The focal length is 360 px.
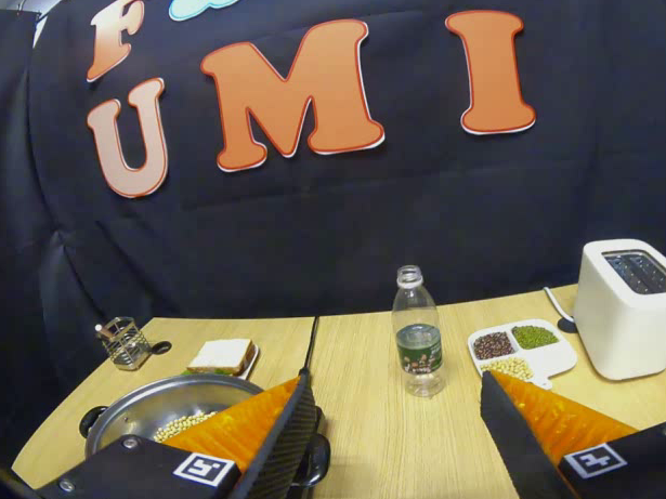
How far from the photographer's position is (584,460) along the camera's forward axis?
56 mm

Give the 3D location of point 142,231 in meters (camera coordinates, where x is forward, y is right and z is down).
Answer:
(0.761, -0.476, -0.043)

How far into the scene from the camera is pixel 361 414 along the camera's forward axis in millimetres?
435

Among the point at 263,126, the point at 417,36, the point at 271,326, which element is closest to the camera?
the point at 417,36

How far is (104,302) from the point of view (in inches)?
35.10

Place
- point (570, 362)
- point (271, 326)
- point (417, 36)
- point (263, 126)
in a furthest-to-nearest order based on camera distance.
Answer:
point (271, 326)
point (263, 126)
point (417, 36)
point (570, 362)

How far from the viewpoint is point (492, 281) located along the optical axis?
2.203 ft

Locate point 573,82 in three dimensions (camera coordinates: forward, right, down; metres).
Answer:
(0.468, 0.449, -0.365)

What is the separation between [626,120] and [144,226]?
112.0cm

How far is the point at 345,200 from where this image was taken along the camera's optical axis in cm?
64.8

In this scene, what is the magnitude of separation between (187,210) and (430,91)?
0.568m

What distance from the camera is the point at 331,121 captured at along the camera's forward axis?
588mm

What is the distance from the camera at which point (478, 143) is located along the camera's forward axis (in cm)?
56.0

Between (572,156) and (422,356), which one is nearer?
(422,356)

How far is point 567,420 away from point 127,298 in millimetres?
1043

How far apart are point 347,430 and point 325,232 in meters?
0.417

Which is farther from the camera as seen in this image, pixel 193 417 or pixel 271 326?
pixel 271 326

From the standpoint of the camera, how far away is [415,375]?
0.422m

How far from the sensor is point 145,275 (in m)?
0.818

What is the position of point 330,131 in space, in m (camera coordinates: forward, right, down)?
(0.595, -0.009, -0.242)

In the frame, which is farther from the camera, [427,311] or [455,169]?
[455,169]

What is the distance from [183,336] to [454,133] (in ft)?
2.434

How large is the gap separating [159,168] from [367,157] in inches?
18.07
